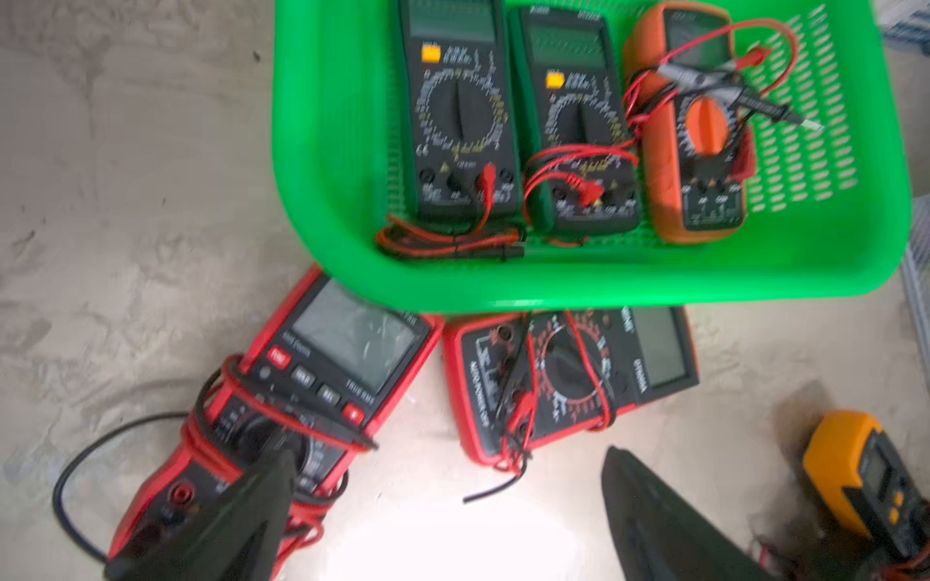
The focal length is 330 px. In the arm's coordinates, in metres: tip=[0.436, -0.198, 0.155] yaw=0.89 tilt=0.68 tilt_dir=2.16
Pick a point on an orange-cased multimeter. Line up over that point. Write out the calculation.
Orange-cased multimeter: pixel (692, 150)
Spot straight below the gripper: (405, 397)
Error right in the picture ≈ 0.201 m
Error up in the picture ≈ 0.162 m
Picture right, in the arm's axes = (cos(yaw), sin(yaw)) = (cos(0.89), sin(0.89)) = (0.629, 0.777)
Picture up, in the arm's axes = (-sin(yaw), cos(yaw)) = (-0.777, 0.629)
Move = error right × picture right + error up × picture up = 0.201 × (0.629, 0.777) + 0.162 × (-0.777, 0.629) = (0.001, 0.258) m
New position = tip + move = (0.436, -0.198) + (0.001, 0.258) = (0.437, 0.060) m
Length of the move = √(0.001² + 0.258²) = 0.258 m
Lined up already (within 0.02 m)? 0.258 ≥ 0.02, so no
